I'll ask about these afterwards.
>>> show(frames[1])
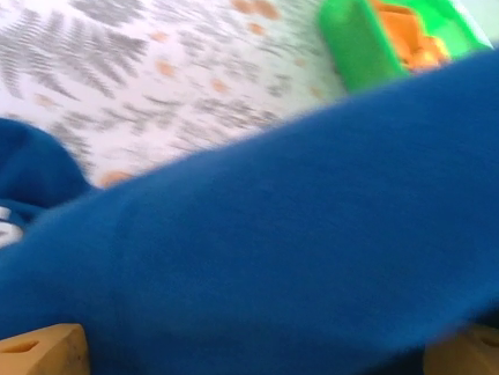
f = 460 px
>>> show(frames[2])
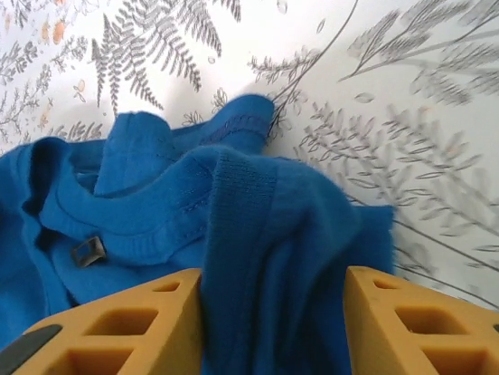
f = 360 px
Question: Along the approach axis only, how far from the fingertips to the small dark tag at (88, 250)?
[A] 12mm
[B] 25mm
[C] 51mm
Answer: [C] 51mm

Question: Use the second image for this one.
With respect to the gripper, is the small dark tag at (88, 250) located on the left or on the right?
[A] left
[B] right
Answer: [A] left

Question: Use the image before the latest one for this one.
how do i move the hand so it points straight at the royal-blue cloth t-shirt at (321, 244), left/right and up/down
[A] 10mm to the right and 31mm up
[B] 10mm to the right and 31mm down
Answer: [A] 10mm to the right and 31mm up

